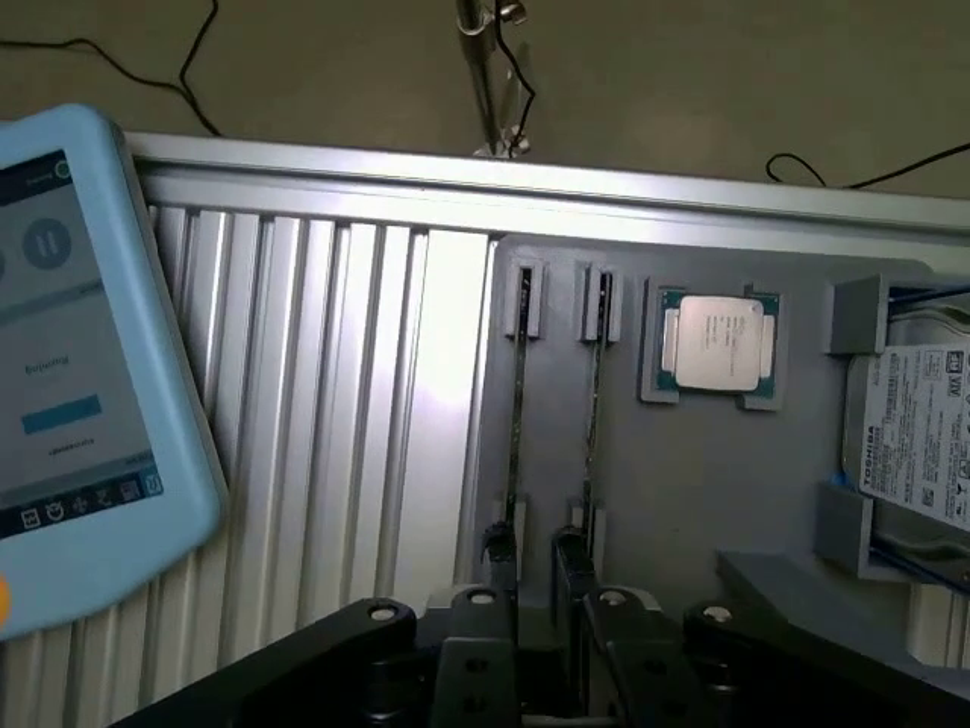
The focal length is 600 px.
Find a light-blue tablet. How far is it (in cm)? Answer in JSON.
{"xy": [76, 366], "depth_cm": 27.2}
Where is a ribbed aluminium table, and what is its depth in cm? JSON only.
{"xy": [350, 395], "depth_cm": 30.3}
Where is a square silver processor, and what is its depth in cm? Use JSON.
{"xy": [716, 346], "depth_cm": 26.7}
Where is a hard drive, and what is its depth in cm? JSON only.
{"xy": [917, 440], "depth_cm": 21.7}
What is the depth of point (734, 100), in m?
1.132
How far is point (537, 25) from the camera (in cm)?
115.1
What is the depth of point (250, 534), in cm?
30.6
